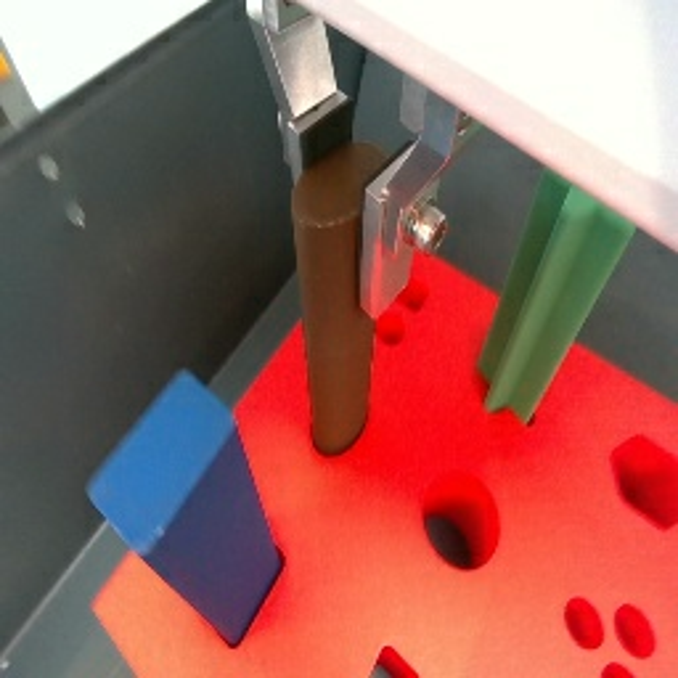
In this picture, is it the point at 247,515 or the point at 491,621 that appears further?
the point at 491,621

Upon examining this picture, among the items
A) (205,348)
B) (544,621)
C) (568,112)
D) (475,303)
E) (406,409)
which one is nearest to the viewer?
(568,112)

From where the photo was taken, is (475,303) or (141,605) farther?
(475,303)

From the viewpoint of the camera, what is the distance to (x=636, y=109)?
0.058 metres

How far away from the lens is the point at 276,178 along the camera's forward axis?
295 millimetres

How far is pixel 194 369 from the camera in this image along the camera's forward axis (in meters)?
0.274

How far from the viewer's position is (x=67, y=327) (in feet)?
0.676

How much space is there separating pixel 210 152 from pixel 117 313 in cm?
8.9

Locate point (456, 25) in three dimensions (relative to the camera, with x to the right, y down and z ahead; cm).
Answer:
(2.1, -4.0, 6.9)

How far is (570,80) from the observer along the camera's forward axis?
61 mm

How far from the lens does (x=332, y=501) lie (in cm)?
19.7

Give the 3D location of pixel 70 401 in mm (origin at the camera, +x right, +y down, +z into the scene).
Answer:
(-137, 25, 215)

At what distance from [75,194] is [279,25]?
13.9cm

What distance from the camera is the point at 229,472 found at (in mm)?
109

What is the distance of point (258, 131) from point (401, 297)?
12.5 centimetres

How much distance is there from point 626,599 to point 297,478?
0.148m

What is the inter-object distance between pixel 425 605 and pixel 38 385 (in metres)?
0.198

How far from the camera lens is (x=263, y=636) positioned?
17.2cm

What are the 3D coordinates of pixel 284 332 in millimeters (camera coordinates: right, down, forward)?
(-34, -3, 304)

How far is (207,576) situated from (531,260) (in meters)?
0.150

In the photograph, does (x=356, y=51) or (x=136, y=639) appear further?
(x=356, y=51)

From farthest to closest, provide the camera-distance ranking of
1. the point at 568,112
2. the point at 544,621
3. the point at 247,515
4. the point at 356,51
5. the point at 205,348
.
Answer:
1. the point at 356,51
2. the point at 205,348
3. the point at 544,621
4. the point at 247,515
5. the point at 568,112

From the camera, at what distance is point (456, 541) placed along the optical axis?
0.740 ft
